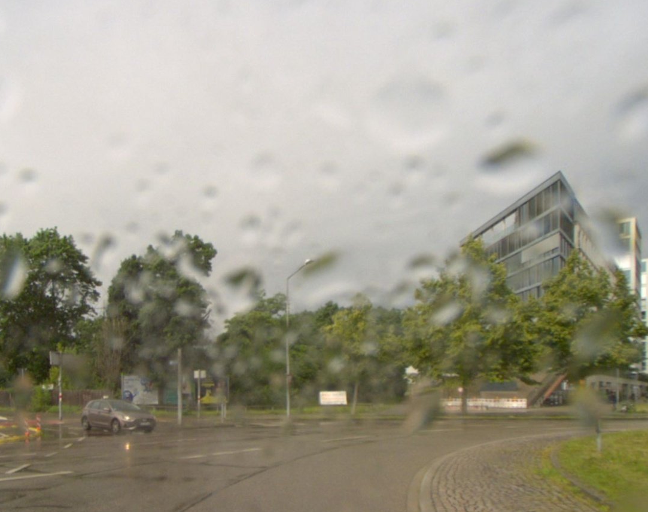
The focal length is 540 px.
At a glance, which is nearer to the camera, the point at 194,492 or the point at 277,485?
the point at 194,492

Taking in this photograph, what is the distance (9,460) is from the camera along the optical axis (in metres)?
11.8

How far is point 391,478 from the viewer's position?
32.8ft

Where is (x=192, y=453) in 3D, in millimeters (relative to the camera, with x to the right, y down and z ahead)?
(-3513, 5208, 13778)

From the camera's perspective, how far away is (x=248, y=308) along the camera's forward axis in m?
75.8

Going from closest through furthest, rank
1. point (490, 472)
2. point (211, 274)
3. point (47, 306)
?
point (490, 472) → point (211, 274) → point (47, 306)

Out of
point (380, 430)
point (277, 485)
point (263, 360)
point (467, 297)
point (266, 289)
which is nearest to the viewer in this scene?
point (277, 485)

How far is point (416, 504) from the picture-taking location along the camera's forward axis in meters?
7.70

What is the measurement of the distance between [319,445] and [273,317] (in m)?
51.6

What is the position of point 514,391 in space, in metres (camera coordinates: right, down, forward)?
(21.72, 16.09, 68.59)

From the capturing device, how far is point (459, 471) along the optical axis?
10.6 meters

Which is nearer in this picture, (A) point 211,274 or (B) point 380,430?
(B) point 380,430

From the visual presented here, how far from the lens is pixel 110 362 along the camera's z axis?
4282 centimetres

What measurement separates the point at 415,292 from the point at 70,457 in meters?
37.1

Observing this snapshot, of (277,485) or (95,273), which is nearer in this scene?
(277,485)

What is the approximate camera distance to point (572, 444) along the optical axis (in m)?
15.2

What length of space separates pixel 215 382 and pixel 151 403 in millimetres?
8059

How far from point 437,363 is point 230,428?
831 inches

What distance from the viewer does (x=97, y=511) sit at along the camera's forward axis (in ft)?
21.8

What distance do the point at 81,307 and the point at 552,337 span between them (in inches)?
1944

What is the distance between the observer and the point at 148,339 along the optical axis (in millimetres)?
48764

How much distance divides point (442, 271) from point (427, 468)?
35.5 meters

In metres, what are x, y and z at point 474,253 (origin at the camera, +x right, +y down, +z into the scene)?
(10.31, 0.16, 44.09)
